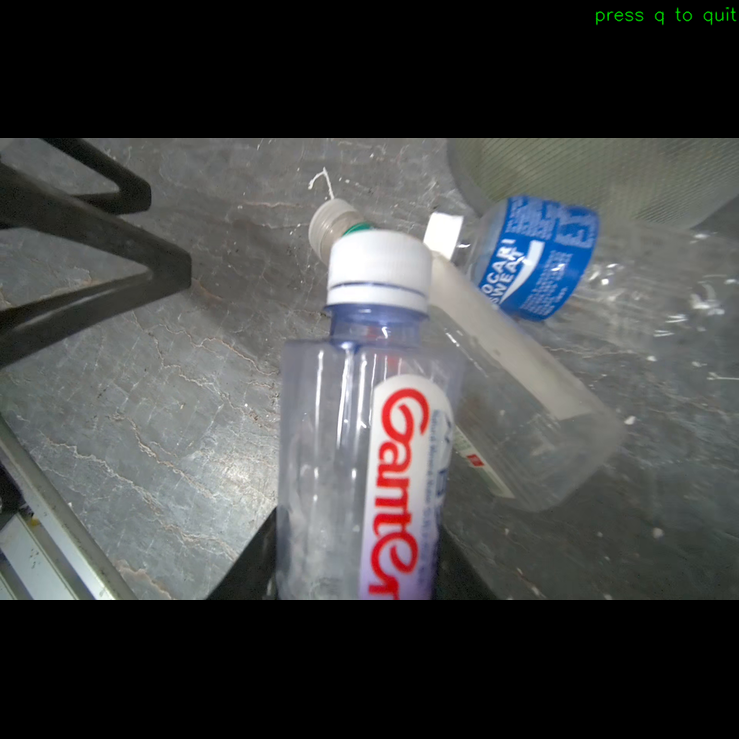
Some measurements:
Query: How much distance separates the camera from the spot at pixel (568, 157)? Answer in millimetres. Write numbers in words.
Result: one hundred forty-four millimetres
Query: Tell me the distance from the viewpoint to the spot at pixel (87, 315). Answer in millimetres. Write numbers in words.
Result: ninety-four millimetres
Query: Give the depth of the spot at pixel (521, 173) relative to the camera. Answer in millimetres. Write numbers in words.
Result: one hundred sixty-eight millimetres
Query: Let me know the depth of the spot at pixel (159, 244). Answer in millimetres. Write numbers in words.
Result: ninety-nine millimetres
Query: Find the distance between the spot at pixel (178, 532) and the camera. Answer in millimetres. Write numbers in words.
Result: one hundred eighty-one millimetres
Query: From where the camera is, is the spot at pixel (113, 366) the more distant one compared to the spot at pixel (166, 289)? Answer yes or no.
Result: yes
